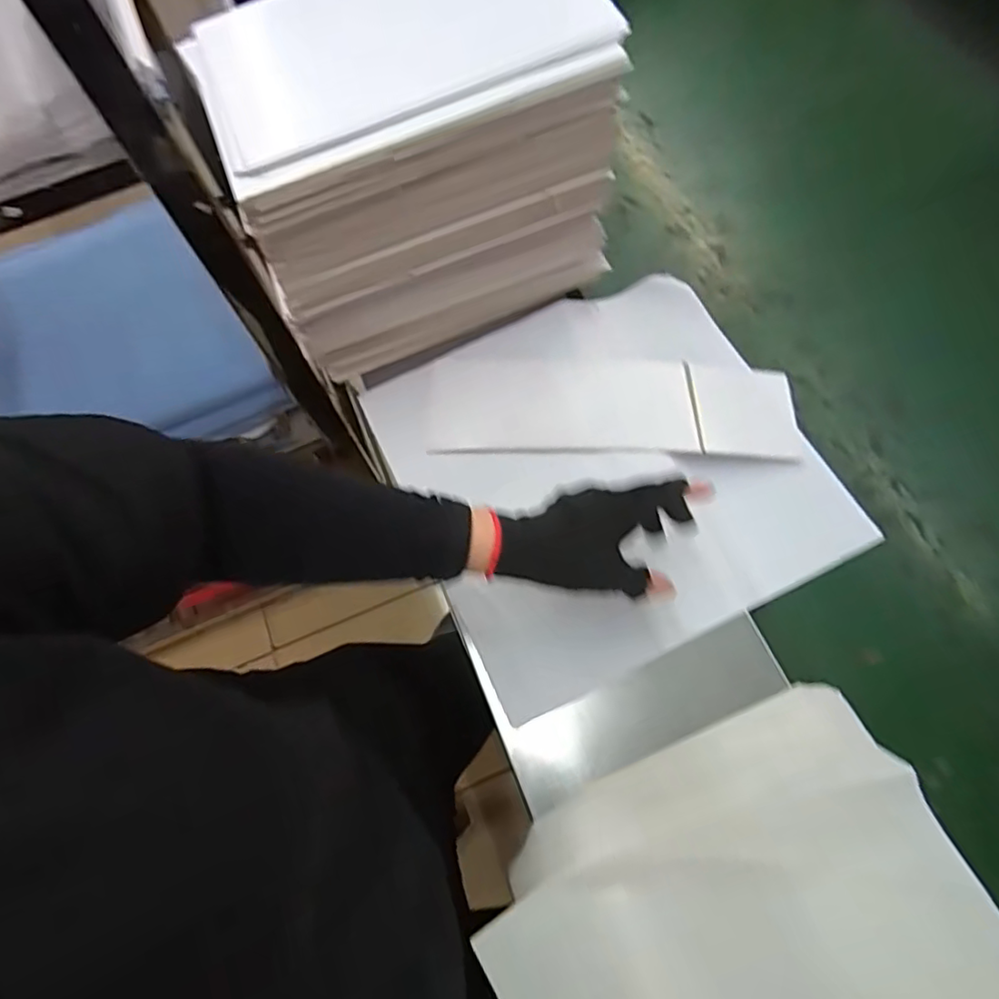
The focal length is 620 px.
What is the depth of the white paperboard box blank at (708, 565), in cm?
58.6
